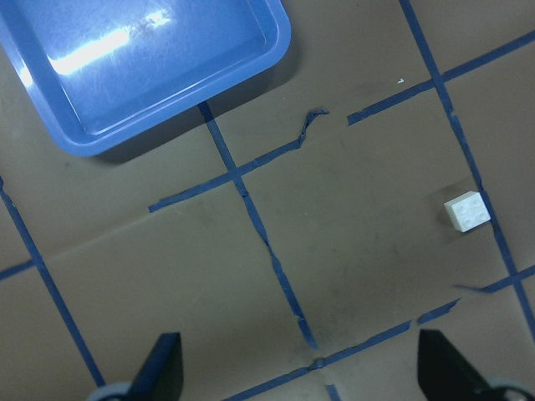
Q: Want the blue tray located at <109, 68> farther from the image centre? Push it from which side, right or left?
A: right
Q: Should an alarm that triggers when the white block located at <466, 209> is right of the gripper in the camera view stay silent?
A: no
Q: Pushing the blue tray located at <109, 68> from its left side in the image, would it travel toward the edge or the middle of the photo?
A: the middle
